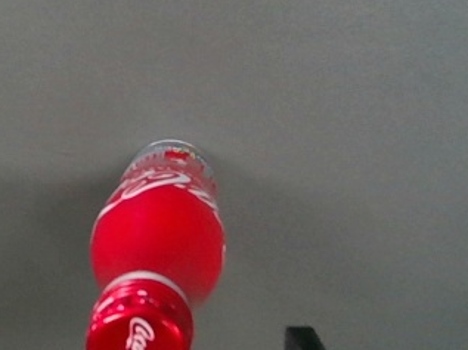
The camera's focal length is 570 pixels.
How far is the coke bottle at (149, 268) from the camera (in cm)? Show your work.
Actual size ~ 4.3 cm
Opposite edges: (94, 267), (219, 271)
Apparent size = sqrt((219 - 94)**2 + (271 - 267)**2) = 125 px
Distance from the camera = focal length * actual size / apparent size = 570 * 4.3 / 125 = 19.6 cm
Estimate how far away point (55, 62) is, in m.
0.315
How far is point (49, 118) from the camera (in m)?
0.321
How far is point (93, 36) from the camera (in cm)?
31.2
